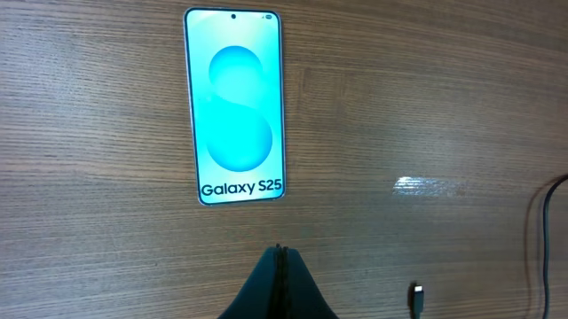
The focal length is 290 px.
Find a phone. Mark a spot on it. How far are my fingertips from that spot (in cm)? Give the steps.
Where the fingertips would meet: at (281, 262), depth ≈ 9.5 cm
Phone: at (233, 35), depth ≈ 21.1 cm
Forward = object depth − fingertip depth = 21.1 − 9.5 = 11.6 cm
Right of the fingertips ≈ -3.6 cm
Down from the fingertips ≈ -12.6 cm
Total distance = √(forward² + right² + down²) = √(11.6² + (-3.6)² + (-12.6)²) = 17.5 cm
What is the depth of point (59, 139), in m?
0.201
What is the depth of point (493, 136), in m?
0.293
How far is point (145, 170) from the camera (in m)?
0.218
